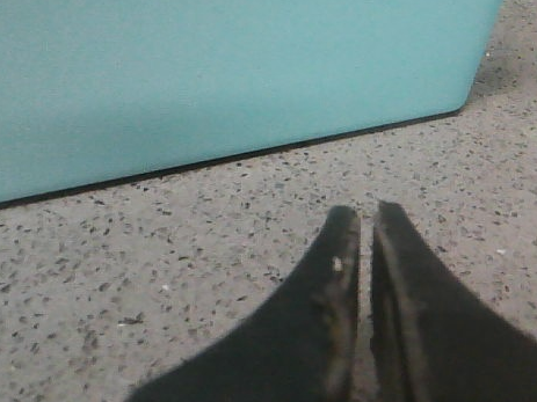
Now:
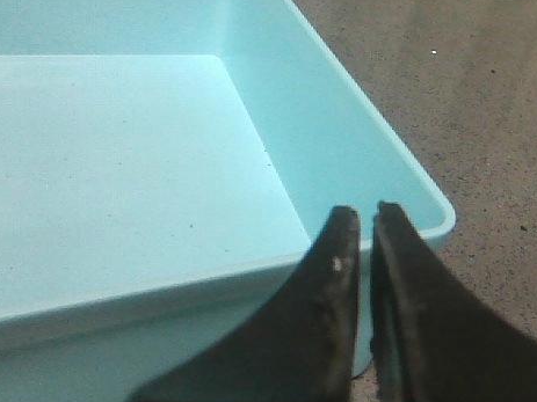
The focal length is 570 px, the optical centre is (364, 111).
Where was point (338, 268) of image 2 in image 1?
on the gripper
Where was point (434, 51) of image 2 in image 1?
out of view
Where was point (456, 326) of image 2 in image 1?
on the gripper
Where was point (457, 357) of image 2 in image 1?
on the gripper
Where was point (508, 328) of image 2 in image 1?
on the gripper
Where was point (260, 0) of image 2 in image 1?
out of view
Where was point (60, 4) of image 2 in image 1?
out of view
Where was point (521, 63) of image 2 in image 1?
out of view
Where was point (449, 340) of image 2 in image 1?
on the gripper
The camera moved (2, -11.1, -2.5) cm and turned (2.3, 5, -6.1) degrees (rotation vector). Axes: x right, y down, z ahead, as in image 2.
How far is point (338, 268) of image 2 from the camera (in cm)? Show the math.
In image 1: it moves with the camera, so can't triangulate
Estimated depth ~ 8.5 cm
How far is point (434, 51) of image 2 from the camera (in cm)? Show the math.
In image 1: out of view, so can't triangulate
Estimated depth ~ 60.7 cm
